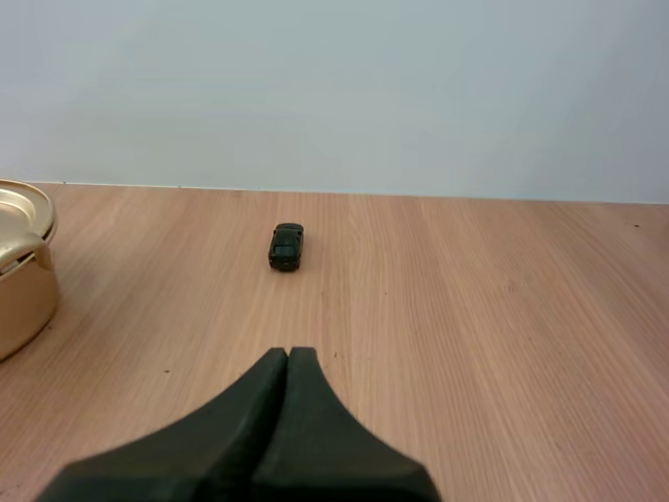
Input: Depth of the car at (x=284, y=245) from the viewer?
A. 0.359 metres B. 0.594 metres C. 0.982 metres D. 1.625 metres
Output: A.
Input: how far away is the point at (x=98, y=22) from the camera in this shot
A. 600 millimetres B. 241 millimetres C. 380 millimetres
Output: C.
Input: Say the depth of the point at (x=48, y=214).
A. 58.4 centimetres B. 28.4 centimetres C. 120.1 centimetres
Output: B.
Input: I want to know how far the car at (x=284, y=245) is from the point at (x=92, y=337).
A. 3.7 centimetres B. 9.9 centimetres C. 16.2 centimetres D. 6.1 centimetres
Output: C.
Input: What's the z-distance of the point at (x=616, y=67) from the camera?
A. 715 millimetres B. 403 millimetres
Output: B.
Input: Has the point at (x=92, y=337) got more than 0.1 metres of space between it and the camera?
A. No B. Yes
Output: B.
